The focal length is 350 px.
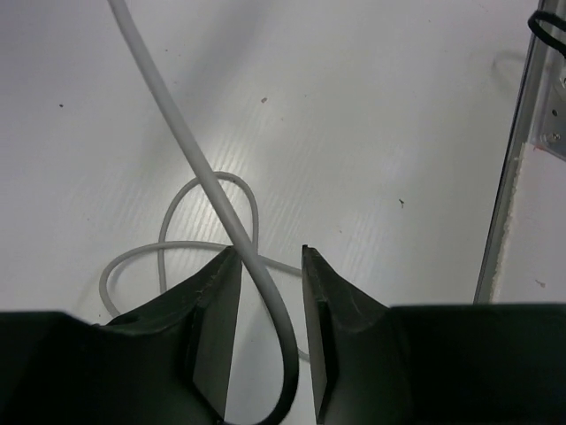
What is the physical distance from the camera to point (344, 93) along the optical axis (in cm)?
28.9

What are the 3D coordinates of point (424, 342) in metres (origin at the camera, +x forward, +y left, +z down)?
(0.033, -0.013, 0.012)

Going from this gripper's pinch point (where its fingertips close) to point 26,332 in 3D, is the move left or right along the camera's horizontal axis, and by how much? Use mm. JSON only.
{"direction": "left", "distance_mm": 19}

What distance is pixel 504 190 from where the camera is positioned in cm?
30.5

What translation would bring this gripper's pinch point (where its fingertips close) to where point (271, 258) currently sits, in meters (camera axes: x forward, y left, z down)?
(0.100, 0.004, 0.014)

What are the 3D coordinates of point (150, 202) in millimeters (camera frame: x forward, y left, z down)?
(238, 93, -7)

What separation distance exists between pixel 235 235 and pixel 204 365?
155mm

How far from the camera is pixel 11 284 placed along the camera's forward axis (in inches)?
8.29

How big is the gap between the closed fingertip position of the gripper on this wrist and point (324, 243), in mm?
116

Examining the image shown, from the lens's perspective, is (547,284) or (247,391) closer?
(247,391)

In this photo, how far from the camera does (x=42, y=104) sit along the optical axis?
9.25 inches

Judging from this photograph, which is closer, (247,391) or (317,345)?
(317,345)

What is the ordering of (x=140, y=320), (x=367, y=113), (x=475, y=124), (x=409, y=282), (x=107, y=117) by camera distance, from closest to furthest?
1. (x=140, y=320)
2. (x=107, y=117)
3. (x=409, y=282)
4. (x=367, y=113)
5. (x=475, y=124)

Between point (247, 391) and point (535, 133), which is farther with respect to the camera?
point (535, 133)

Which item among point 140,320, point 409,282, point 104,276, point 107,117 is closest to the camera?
point 140,320

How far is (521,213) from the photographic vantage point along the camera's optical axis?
0.984ft

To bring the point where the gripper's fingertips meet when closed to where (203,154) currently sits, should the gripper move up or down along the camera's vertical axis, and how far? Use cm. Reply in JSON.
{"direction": "up", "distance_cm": 6.1}

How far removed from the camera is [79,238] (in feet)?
0.734

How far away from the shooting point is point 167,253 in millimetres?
234

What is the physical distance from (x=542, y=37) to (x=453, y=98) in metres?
0.100

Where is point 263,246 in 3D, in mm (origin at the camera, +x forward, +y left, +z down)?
(250, 17, 24)

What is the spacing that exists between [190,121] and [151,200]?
65 mm

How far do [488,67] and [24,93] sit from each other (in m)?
0.391

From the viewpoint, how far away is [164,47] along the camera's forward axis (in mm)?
262

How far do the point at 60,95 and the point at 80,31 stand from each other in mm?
52

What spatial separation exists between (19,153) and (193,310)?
21.9 cm

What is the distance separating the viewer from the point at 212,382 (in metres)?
0.100
